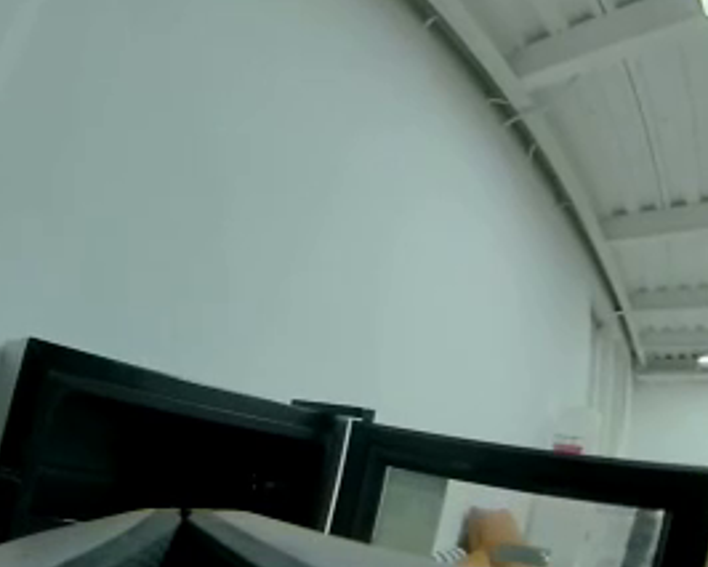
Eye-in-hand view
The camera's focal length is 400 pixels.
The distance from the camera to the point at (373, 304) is 113.5 centimeters.
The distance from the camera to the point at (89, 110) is 56.4 centimeters.
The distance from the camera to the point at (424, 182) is 145.6 centimeters.
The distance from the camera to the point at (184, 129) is 72.4 centimeters.
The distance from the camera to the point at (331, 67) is 115.2 centimeters.
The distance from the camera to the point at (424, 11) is 177.2 centimeters.
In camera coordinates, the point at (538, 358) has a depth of 233.4 centimeters.
